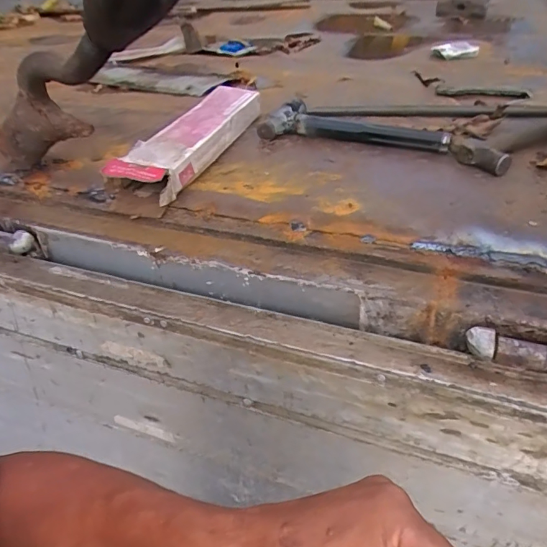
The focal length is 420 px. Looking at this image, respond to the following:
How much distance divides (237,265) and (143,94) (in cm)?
67.1

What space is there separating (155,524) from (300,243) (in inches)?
11.44

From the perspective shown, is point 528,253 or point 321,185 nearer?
point 528,253

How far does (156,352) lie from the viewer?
18.64 inches

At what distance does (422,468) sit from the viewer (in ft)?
1.362

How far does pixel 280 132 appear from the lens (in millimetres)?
666

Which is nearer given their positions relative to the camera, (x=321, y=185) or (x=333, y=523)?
(x=333, y=523)

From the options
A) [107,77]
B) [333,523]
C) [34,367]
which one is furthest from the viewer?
[107,77]

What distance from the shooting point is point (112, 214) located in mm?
521

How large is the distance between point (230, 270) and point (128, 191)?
192 mm

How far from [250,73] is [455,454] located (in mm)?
900

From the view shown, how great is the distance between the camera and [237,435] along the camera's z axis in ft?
1.614

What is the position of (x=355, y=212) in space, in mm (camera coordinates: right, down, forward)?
(94, -70, 480)

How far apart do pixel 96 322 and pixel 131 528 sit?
0.280 meters

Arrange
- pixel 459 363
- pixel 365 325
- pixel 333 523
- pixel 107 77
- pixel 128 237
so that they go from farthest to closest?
pixel 107 77
pixel 128 237
pixel 365 325
pixel 459 363
pixel 333 523

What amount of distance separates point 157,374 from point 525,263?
15.95 inches

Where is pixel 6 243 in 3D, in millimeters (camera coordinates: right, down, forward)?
(-333, -38, 524)

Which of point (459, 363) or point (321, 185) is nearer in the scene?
point (459, 363)

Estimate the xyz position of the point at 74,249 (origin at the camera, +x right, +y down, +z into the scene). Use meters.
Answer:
(-0.245, -0.030, 0.520)

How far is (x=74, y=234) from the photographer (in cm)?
51.2

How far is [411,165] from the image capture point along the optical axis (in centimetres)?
56.1

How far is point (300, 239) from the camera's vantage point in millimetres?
456

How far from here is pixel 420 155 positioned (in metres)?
0.583
